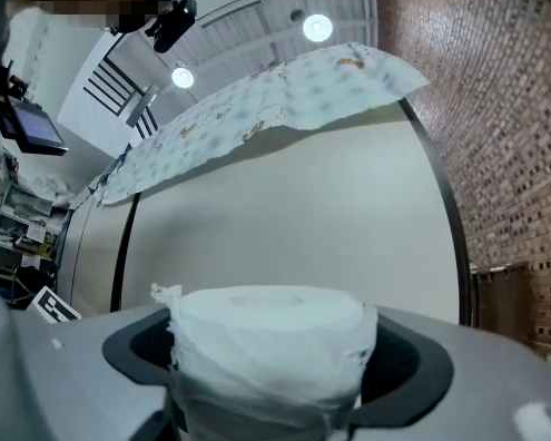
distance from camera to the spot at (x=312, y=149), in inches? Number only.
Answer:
11.8
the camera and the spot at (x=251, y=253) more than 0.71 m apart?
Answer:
No
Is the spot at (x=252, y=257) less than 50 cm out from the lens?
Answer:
Yes
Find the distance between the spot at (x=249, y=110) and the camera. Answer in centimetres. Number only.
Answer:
38.9
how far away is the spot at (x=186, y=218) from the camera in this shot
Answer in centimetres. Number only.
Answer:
37.9
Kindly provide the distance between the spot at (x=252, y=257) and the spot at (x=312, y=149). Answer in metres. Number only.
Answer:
0.227
